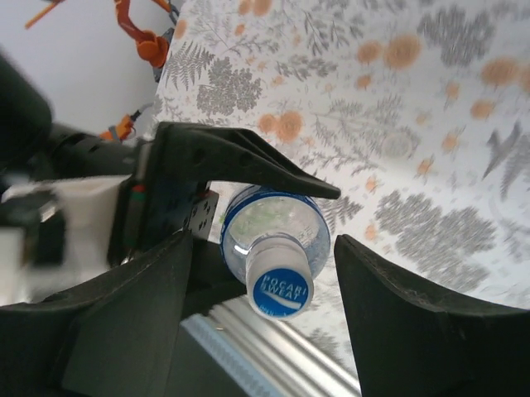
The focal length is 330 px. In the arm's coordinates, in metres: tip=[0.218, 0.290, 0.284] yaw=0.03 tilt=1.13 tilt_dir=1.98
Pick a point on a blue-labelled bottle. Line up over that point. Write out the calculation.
Blue-labelled bottle: at (273, 227)
Spot straight below the gripper: (283, 239)
Error right in the picture ≈ -0.012 m
Error up in the picture ≈ 0.005 m
Picture right, in the arm's axes = (cos(yaw), sin(yaw)) = (cos(0.03), sin(0.03)) = (1.000, 0.030)
Picture up, in the arm's axes = (-sin(yaw), cos(yaw)) = (-0.030, 1.000)
Move = error right × picture right + error up × picture up = -0.012 × (1.000, 0.030) + 0.005 × (-0.030, 1.000) = (-0.012, 0.005) m
New position = tip + move = (0.218, 0.290) + (-0.012, 0.005) = (0.206, 0.295) m
Length of the move = √((-0.012)² + 0.005²) = 0.013 m
Lined up before moving (within 0.02 m)? 0.013 < 0.02, so yes
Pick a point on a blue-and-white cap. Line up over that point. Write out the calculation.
Blue-and-white cap: at (280, 288)
Spot straight below the gripper: (283, 239)
Error right in the picture ≈ 0.010 m
Error up in the picture ≈ -0.021 m
Picture right, in the arm's axes = (cos(yaw), sin(yaw)) = (cos(0.03), sin(0.03)) = (1.000, 0.030)
Picture up, in the arm's axes = (-sin(yaw), cos(yaw)) = (-0.030, 1.000)
Move = error right × picture right + error up × picture up = 0.010 × (1.000, 0.030) + (-0.021) × (-0.030, 1.000) = (0.011, -0.021) m
New position = tip + move = (0.218, 0.290) + (0.011, -0.021) = (0.229, 0.269) m
Length of the move = √(0.011² + (-0.021)²) = 0.024 m
Lined up before moving (within 0.02 m)? 0.024 ≥ 0.02, so no
